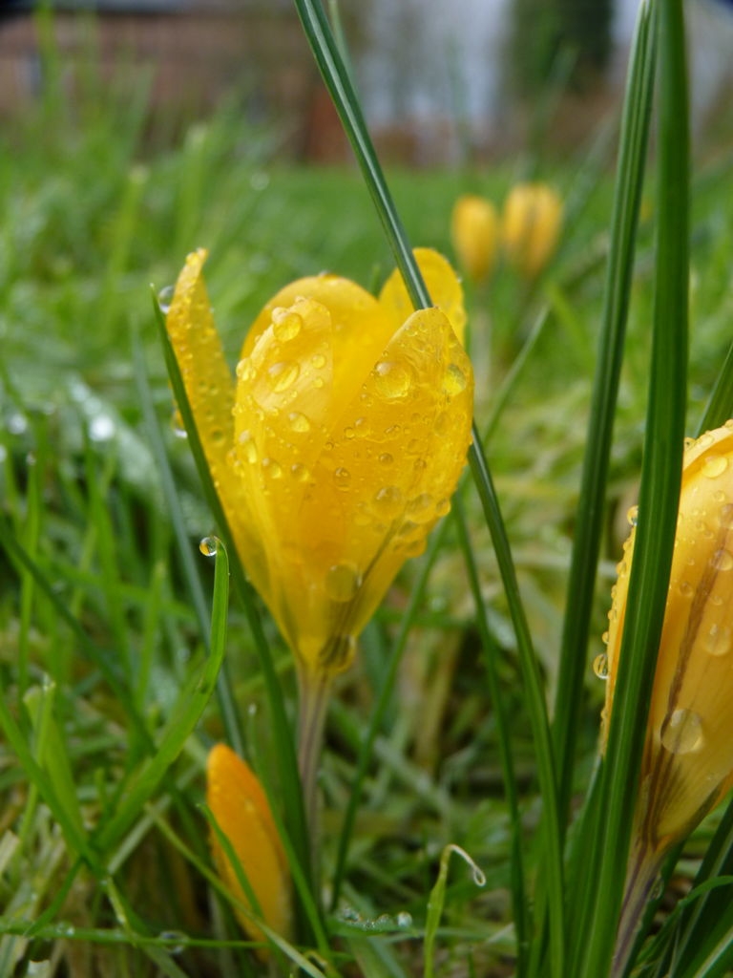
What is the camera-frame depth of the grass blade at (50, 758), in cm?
14.3
